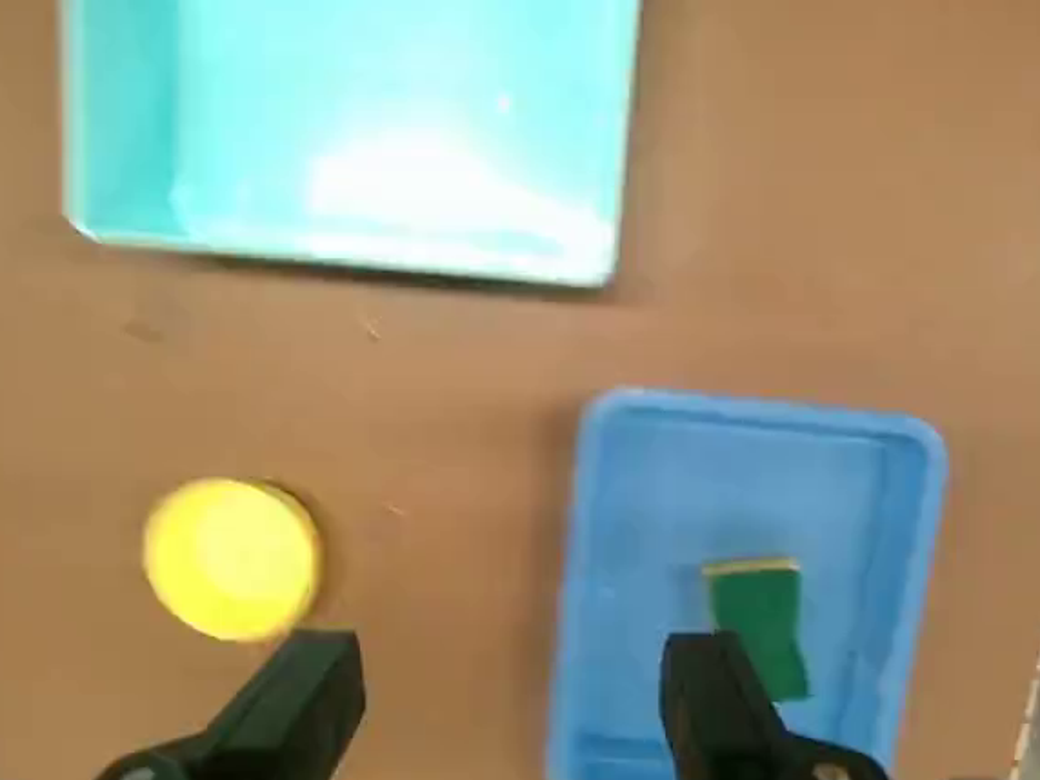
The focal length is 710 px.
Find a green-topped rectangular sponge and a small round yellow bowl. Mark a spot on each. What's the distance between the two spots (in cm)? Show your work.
Green-topped rectangular sponge: pixel (751, 591), depth ≈ 52.5 cm
Small round yellow bowl: pixel (231, 546), depth ≈ 53.3 cm
Gap in the image plane ≈ 39.4 cm
Depth gap = 53.3 − 52.5 = 0.8 cm
Total distance = √(gap in the image plane² + depth gap²) = √(39.4² + 0.8²) = 39.4 cm
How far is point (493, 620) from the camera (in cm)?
55.4
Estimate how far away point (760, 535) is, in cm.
53.8
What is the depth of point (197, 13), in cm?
48.1
